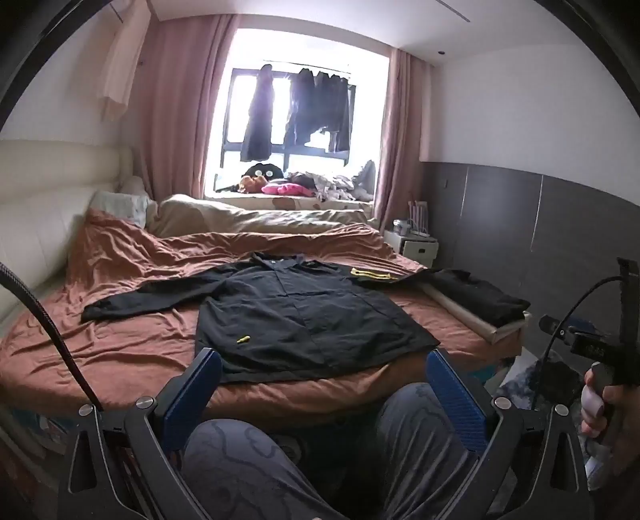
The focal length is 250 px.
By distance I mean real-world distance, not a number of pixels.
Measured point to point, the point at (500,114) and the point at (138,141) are 2.79 metres apart.
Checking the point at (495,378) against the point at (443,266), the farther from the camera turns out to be the point at (443,266).
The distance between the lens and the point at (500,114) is 1.21 metres.
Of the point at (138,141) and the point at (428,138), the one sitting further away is the point at (428,138).
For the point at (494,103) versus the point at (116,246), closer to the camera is the point at (116,246).
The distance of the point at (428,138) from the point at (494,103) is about 0.86 metres.
